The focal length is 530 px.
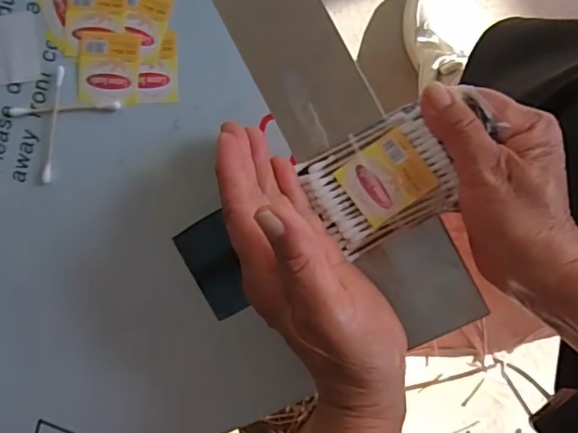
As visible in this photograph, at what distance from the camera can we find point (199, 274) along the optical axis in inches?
12.70

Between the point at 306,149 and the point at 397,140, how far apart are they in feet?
0.173

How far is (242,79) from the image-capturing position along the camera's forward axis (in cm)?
31.0

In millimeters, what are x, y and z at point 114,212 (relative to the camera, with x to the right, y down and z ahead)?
(-112, -3, 331)

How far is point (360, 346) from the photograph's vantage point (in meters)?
0.232

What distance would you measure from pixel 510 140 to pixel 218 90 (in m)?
0.164

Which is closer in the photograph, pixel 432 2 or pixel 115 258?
pixel 115 258

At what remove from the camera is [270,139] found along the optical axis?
31.0 cm

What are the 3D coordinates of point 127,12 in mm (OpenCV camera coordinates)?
(-99, -125, 315)

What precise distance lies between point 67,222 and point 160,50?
125 mm

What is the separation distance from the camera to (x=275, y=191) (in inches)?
11.66

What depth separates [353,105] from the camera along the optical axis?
0.998 feet

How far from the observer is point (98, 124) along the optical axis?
1.058 ft

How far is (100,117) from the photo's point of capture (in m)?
0.323

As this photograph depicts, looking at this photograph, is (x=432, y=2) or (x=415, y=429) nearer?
(x=432, y=2)

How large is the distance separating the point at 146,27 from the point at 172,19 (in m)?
0.017

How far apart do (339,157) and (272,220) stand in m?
0.085

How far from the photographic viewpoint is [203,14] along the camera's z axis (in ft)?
1.014

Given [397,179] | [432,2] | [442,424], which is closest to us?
[397,179]

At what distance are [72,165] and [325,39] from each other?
17.6 cm

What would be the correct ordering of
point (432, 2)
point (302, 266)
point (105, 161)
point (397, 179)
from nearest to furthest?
point (302, 266), point (397, 179), point (105, 161), point (432, 2)

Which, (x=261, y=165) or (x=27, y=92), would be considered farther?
(x=27, y=92)

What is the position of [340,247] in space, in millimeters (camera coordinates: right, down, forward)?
(29, 18, 304)
